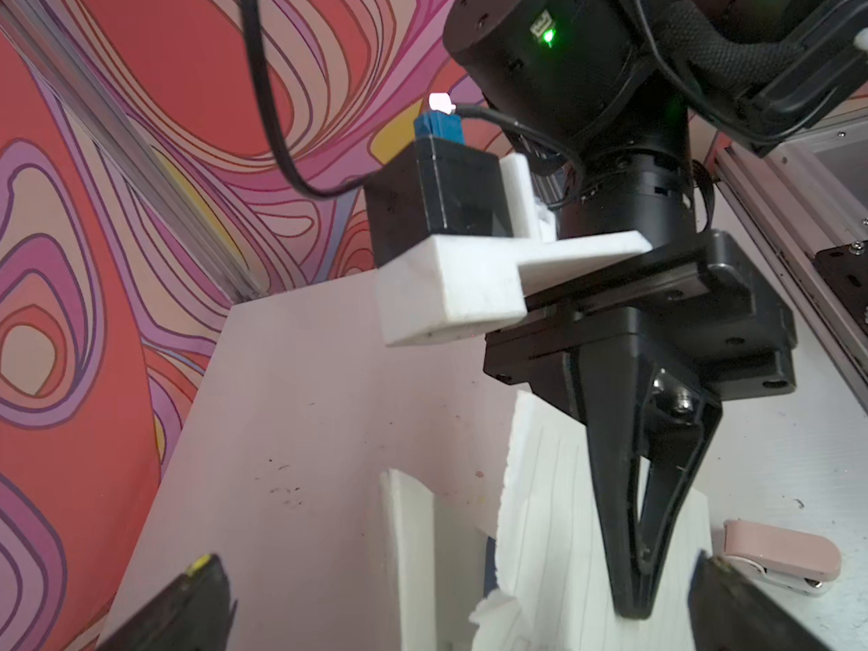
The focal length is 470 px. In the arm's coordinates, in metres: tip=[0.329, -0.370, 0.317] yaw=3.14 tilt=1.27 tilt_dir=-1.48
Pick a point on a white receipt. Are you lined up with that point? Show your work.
White receipt: pixel (572, 594)
Spot straight below the gripper: (491, 625)
Offset right in the picture ≈ 0.019 m
Offset up in the picture ≈ 0.010 m
Picture right, in the arm's axes = (cos(yaw), sin(yaw)) = (cos(3.14), sin(3.14)) = (-1.000, 0.002)
Picture up, in the arm's axes = (-sin(yaw), cos(yaw)) = (-0.002, -1.000)
Move = offset right × picture right + offset up × picture up = 0.019 × (-1.000, 0.002) + 0.010 × (-0.002, -1.000) = (-0.019, -0.010) m
New position = tip + move = (0.329, -0.370) + (-0.019, -0.010) = (0.310, -0.380) m
Distance to move = √((-0.019)² + (-0.010)²) = 0.021 m
Lined up (within 0.02 m)? 0.021 ≥ 0.02, so no
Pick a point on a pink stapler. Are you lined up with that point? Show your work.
Pink stapler: pixel (777, 559)
Spot straight below the gripper: (491, 625)
Offset right in the picture ≈ 0.141 m
Offset up in the picture ≈ 0.080 m
Picture right, in the arm's axes = (cos(yaw), sin(yaw)) = (cos(3.14), sin(3.14)) = (-1.000, 0.002)
Picture up, in the arm's axes = (-sin(yaw), cos(yaw)) = (-0.002, -1.000)
Move = offset right × picture right + offset up × picture up = 0.141 × (-1.000, 0.002) + 0.080 × (-0.002, -1.000) = (-0.141, -0.080) m
New position = tip + move = (0.329, -0.370) + (-0.141, -0.080) = (0.188, -0.450) m
Distance to move = √((-0.141)² + (-0.080)²) = 0.162 m
Lined up (within 0.02 m)? 0.162 ≥ 0.02, so no
